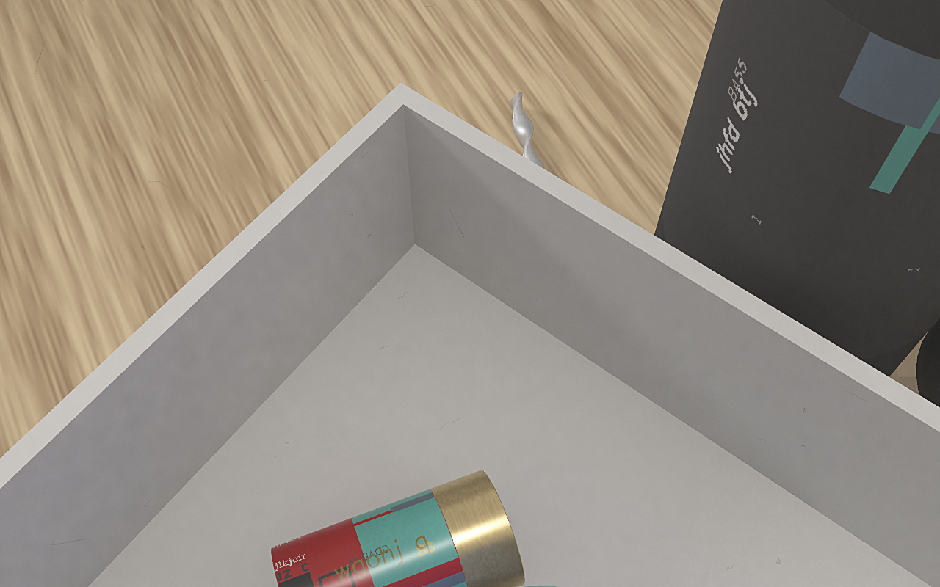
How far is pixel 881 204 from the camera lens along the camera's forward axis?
0.22m

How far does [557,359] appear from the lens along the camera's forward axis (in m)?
0.32

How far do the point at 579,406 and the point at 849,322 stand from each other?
0.09 metres

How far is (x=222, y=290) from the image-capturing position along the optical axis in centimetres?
25.5

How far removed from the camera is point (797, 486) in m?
0.29

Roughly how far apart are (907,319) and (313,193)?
160 mm

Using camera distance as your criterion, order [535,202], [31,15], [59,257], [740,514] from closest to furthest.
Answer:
[535,202], [740,514], [59,257], [31,15]

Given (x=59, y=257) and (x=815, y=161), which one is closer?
(x=815, y=161)

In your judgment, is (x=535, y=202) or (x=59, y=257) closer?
(x=535, y=202)

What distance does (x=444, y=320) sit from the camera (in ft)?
1.07

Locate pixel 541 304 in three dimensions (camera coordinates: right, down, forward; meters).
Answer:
(0.023, 0.004, 0.314)

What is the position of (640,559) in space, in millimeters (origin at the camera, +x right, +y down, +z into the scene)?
(49, 77, 288)

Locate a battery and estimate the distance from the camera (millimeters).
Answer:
[411, 544], 257 millimeters

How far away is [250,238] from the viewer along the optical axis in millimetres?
257

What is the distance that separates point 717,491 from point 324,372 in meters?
0.13

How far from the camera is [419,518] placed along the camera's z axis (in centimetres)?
26.1

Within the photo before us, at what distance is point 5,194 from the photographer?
1.168ft

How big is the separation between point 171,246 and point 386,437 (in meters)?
0.11
